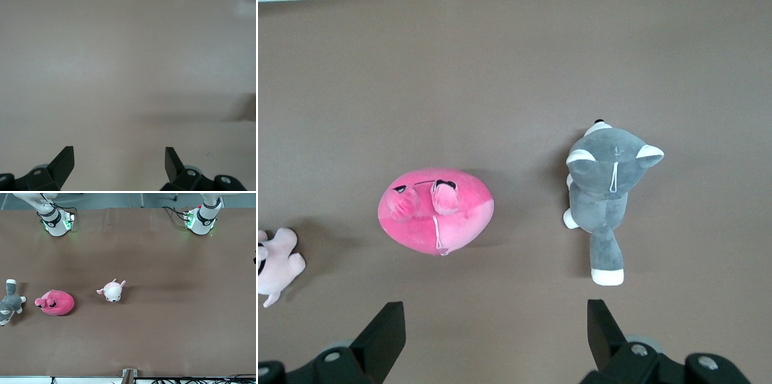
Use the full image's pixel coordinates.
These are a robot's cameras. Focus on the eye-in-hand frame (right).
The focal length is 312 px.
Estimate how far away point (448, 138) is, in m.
0.596
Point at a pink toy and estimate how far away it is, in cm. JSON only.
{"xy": [436, 211], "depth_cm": 44.2}
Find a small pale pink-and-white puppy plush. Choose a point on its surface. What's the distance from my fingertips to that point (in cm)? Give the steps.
Where the fingertips would meet: pixel (496, 306), depth ~ 16.4 cm
Small pale pink-and-white puppy plush: pixel (274, 268), depth ~ 55.1 cm
Forward = object depth - fingertip depth = 55.1 - 16.4 = 38.7 cm
Right of the fingertips ~ -42.4 cm
Down from the fingertips ~ 7.5 cm
Total distance = sqrt(forward**2 + right**2 + down**2) = sqrt(38.7**2 + (-42.4)**2 + 7.5**2) = 57.9 cm
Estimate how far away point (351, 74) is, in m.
0.586
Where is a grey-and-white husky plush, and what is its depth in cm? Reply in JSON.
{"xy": [607, 180], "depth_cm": 45.7}
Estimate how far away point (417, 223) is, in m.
0.454
